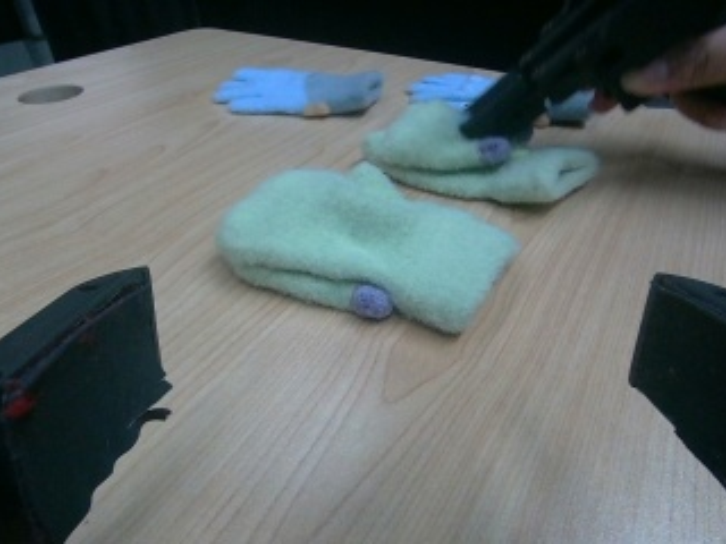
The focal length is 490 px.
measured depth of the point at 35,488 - 5.9 cm
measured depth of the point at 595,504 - 13.1 cm
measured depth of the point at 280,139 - 32.2 cm
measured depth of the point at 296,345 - 17.5 cm
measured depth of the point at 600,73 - 21.8 cm
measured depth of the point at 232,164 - 29.1 cm
